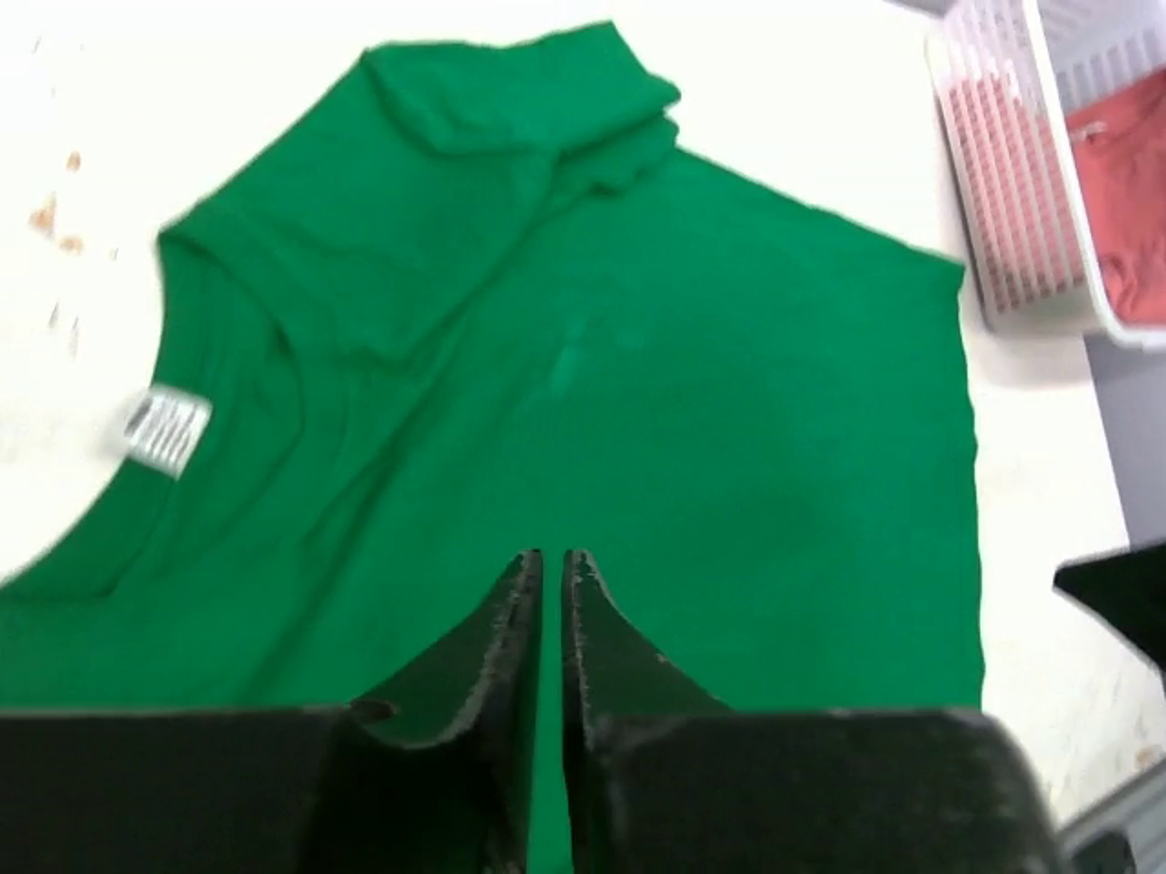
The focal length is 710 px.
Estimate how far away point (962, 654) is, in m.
0.52
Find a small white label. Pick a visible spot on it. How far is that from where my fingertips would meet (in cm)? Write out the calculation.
Where the fingertips would meet: pixel (555, 560), depth: about 14.8 cm
Small white label: pixel (168, 428), depth: about 29.6 cm
Ahead = object depth - fingertip depth = 29.6 - 14.8 = 14.8 cm
Right of the fingertips: about -17.1 cm
Down from the fingertips: about -3.0 cm
Straight-line distance = sqrt(ahead^2 + right^2 + down^2) = sqrt(14.8^2 + (-17.1)^2 + (-3.0)^2) = 22.8 cm
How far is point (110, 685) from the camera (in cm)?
27.9
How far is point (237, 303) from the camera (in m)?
0.32
